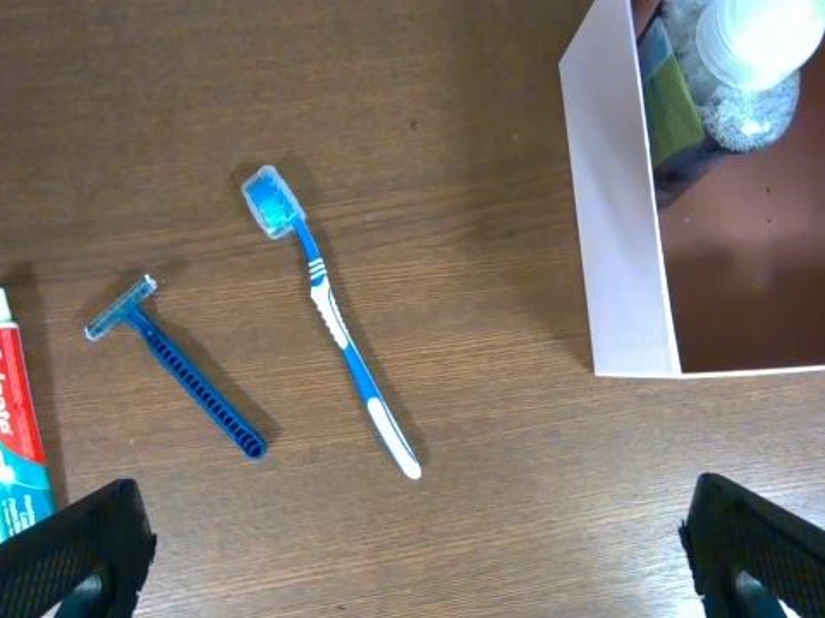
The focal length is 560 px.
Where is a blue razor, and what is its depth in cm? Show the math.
Location: (124, 311)
Opposite edges: (115, 303), (255, 459)
Apparent span = √((255 - 115)² + (459 - 303)²) = 210 px
True span ≈ 11.2 cm
Distance from the camera = focal length × true span / apparent span = 560 × 11.2 / 210 = 29.9 cm
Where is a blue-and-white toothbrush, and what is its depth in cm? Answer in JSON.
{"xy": [270, 198], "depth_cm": 30.6}
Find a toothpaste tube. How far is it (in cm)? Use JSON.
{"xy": [21, 498], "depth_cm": 28.1}
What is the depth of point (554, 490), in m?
0.310
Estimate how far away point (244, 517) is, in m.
0.299
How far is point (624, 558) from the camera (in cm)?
30.8
